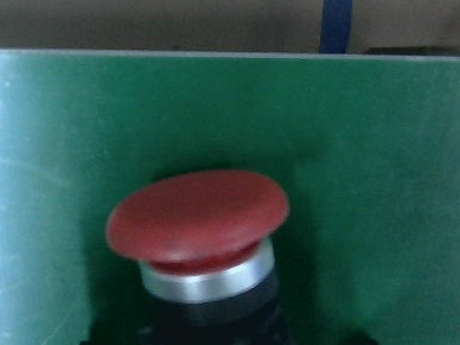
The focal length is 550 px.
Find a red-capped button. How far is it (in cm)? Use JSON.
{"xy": [200, 219], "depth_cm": 12.0}
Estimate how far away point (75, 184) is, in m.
0.141
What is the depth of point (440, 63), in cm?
13.0
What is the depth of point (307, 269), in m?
0.144
